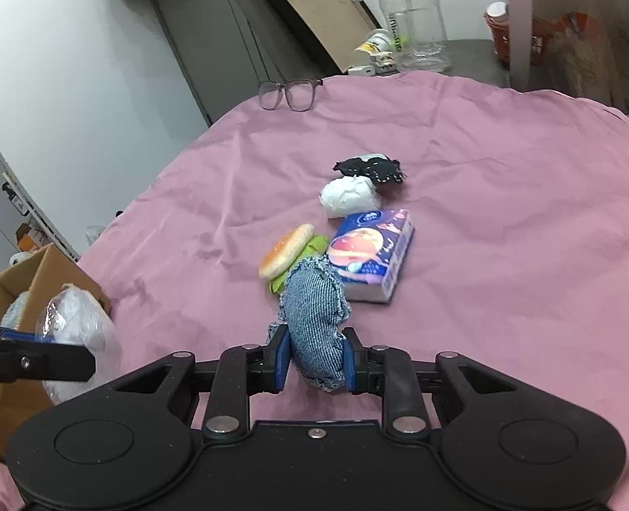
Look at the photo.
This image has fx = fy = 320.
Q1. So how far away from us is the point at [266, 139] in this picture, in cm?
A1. 38.8

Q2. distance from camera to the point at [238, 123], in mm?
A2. 455

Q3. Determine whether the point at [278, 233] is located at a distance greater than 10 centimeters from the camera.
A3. Yes.

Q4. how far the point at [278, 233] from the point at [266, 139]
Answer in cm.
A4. 18.0

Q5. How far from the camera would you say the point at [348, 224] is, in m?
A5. 0.229

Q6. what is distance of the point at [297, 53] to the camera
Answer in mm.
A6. 602

